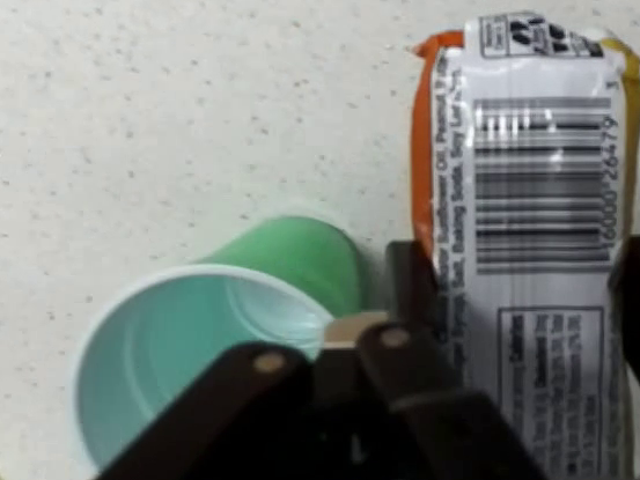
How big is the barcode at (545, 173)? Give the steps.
True size ≈ 3.3 cm
Edge pixels: (545, 98), (545, 272)
Size in pixels = 272 - 98 = 174 px
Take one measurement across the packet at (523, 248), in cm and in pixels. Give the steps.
True size ≈ 3.8 cm
Edge pixels: (423, 245), (620, 251)
Size in pixels = sqrt((620 - 423)^2 + (251 - 245)^2) = 197 px
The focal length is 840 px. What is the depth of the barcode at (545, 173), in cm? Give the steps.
Distance from the camera = focal length * true size / size in pixels = 840 * 3.3 / 174 = 15.9 cm
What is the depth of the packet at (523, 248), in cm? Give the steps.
Distance from the camera = focal length * true size / size in pixels = 840 * 3.8 / 197 = 16.2 cm
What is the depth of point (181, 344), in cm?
30.4
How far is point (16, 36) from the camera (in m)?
0.345
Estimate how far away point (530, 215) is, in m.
0.160
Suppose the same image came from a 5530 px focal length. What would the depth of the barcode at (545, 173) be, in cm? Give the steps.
Distance from the camera = focal length * true size / size in pixels = 5530 * 3.3 / 174 = 104.9 cm
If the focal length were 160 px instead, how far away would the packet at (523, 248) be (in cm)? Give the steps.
Distance from the camera = focal length * true size / size in pixels = 160 * 3.8 / 197 = 3.1 cm
